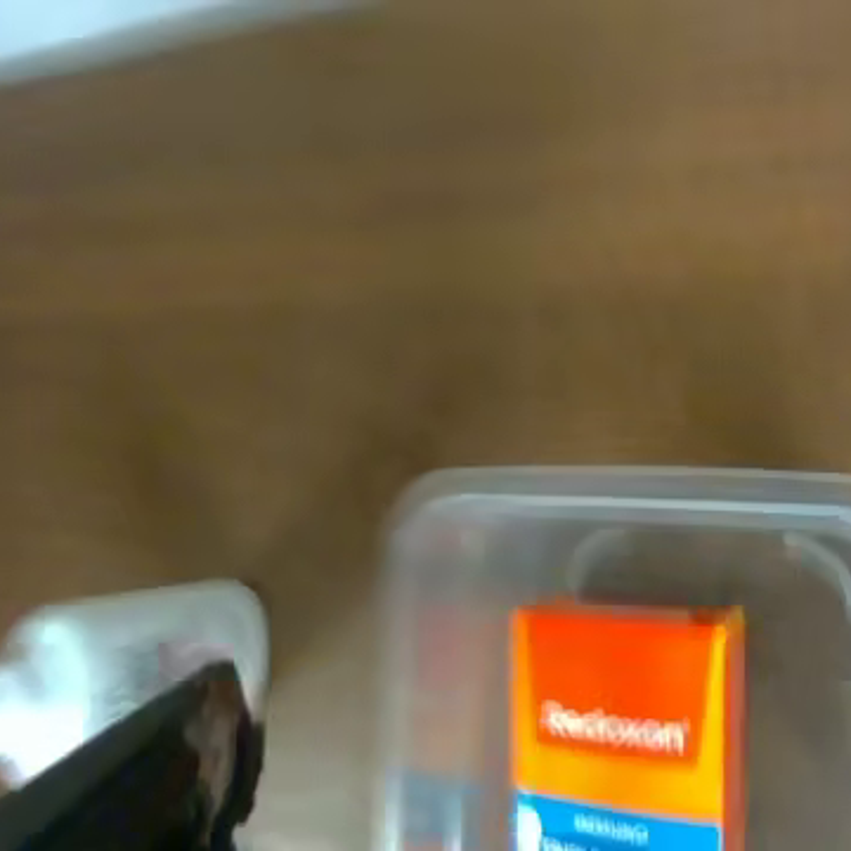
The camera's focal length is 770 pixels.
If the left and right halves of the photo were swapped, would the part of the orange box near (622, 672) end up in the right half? no
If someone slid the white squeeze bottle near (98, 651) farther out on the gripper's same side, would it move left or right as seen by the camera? left
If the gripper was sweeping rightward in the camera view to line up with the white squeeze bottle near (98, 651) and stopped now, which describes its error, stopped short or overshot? overshot
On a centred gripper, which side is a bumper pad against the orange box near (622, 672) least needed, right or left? left
